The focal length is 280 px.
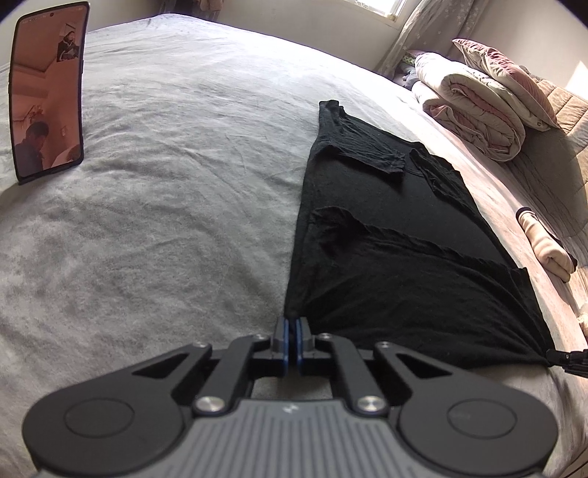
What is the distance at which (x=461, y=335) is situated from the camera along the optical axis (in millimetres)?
202

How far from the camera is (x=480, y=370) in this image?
0.615ft

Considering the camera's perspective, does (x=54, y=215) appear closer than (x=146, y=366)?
No

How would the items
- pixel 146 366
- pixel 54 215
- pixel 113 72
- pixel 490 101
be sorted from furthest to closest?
pixel 490 101
pixel 113 72
pixel 54 215
pixel 146 366

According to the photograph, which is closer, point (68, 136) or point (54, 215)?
point (54, 215)

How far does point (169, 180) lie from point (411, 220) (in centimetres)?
25.3

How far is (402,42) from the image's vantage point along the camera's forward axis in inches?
62.17

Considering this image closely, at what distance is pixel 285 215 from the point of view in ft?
0.742

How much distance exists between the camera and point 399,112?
0.684 m

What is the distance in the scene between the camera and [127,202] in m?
0.178

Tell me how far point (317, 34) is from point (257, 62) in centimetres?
191.8

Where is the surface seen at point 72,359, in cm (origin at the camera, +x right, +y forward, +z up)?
(-11.5, 10.4, -5.3)

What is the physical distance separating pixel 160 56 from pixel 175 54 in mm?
41

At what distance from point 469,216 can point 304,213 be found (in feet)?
1.043

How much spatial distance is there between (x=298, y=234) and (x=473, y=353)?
0.615ft

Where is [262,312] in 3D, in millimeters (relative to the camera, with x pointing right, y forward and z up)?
(-16, 165, -33)

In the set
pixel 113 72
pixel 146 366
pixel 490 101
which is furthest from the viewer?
pixel 490 101

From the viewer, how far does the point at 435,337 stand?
7.53 inches

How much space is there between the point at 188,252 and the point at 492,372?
282 mm

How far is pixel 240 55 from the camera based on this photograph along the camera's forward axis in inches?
23.08

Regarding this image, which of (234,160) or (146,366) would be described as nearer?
(146,366)

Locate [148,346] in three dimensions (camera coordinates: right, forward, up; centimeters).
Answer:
(-7.5, 12.8, -4.7)

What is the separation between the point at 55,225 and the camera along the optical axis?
144 millimetres
